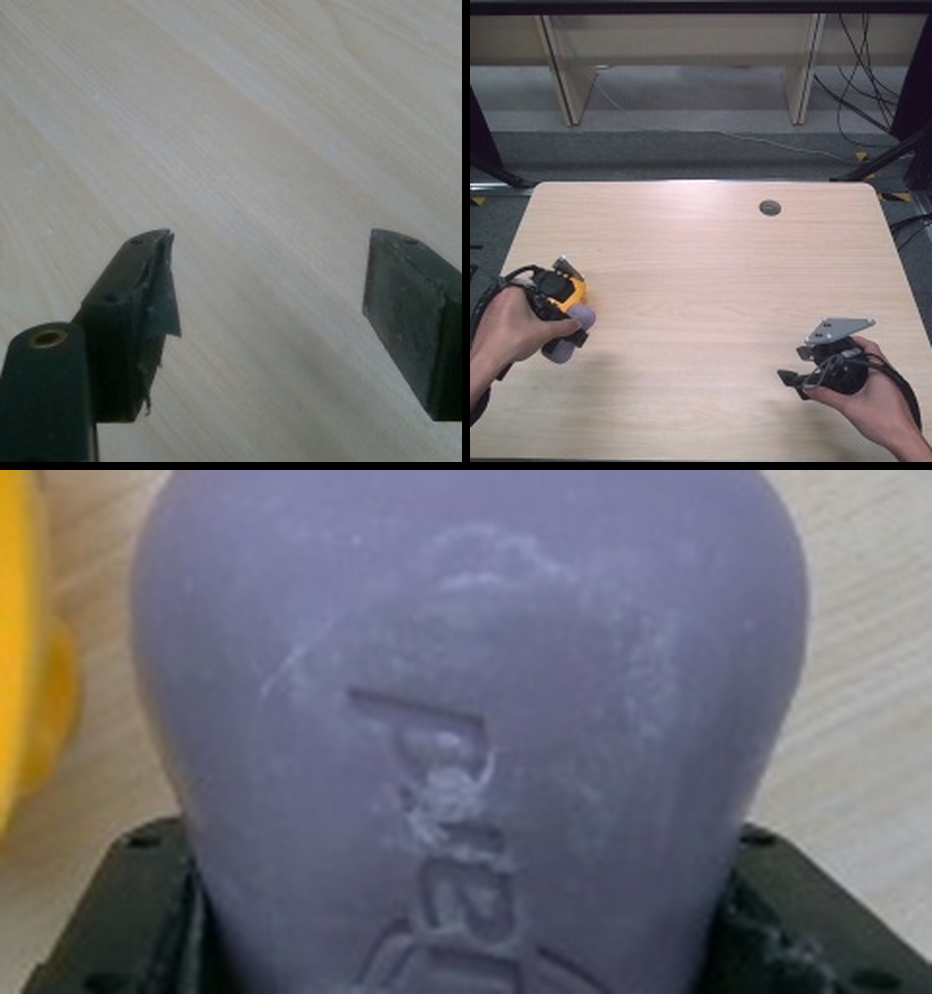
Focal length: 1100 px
quick q: the purple soap bar seen at [470, 593] under 10 cm from the cam?
Answer:
Yes
Depth ordering question: the spot at [289, 734] in front of the spot at [909, 533] relative to the camera?
Answer:
Yes
How much distance separates the camera from the spot at [616, 654]?
Answer:
Approximately 7.0 cm
Measure the purple soap bar seen at [470, 593] to the spot at [919, 593], straight line.
Answer:
Approximately 15.8 cm
What's the camera depth reading for the spot at [108, 719]?
Answer:
Approximately 18.2 cm
Taking 20 cm as the threshold, is the spot at [692, 523] beyond it from the camera?
Answer:
No
The spot at [919, 593] is how far from the camera?
Answer:
Approximately 20.4 cm
camera to the spot at [390, 503] distance pls
Answer:
Approximately 7.1 cm
